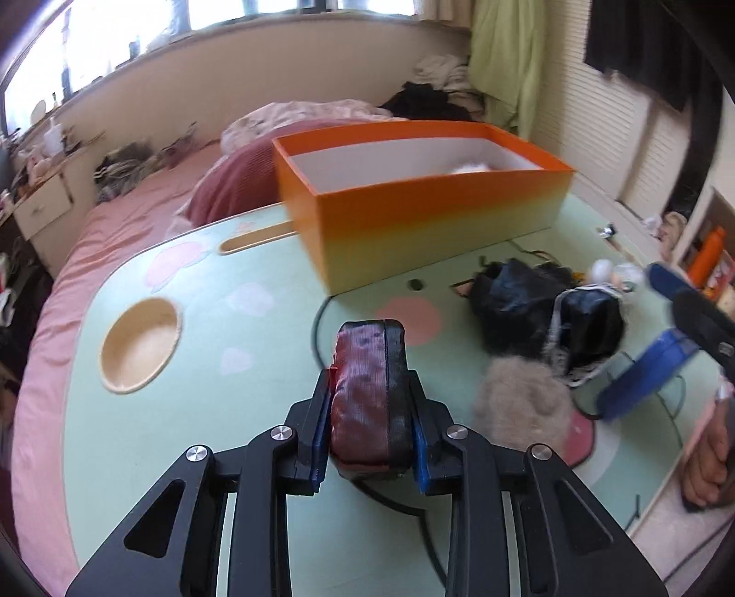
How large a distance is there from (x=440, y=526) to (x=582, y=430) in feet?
0.297

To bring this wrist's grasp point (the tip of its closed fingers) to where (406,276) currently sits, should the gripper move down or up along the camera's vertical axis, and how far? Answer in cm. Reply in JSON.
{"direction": "up", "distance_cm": 5.6}

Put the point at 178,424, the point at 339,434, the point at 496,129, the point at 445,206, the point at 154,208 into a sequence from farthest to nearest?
the point at 154,208
the point at 496,129
the point at 445,206
the point at 178,424
the point at 339,434

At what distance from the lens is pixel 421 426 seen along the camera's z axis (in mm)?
80

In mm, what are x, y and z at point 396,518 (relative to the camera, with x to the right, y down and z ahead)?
(12, 84, 90)

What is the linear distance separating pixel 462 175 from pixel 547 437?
0.450 ft

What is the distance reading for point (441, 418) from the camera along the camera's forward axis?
84 mm

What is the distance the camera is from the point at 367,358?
0.319ft

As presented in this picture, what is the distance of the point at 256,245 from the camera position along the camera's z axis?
20.3cm

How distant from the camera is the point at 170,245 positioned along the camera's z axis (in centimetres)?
20.9

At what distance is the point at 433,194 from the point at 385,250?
43 millimetres

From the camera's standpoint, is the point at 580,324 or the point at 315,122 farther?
the point at 315,122

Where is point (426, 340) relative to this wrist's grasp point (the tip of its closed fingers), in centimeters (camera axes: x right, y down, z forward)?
(3.3, -1.8, 1.8)

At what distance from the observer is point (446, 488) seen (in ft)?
0.211

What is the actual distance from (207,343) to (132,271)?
0.136 meters

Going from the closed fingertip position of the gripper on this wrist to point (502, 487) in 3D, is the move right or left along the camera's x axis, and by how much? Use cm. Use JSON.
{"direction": "right", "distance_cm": 3.9}

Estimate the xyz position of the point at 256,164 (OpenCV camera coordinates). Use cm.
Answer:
(-11.2, -14.7, 24.7)

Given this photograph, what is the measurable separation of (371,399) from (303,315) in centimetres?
8.5

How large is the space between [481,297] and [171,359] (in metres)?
0.176

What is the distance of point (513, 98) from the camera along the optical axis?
0.765 m

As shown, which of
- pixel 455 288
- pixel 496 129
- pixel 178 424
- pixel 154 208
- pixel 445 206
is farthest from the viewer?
pixel 154 208

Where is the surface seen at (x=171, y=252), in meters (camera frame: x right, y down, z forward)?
(-0.170, -0.049, 0.202)

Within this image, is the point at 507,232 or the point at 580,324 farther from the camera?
the point at 507,232

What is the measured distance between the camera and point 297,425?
83mm

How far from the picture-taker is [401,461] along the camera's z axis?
7.7cm

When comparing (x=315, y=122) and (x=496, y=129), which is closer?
(x=496, y=129)

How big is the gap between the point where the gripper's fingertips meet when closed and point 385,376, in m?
0.041
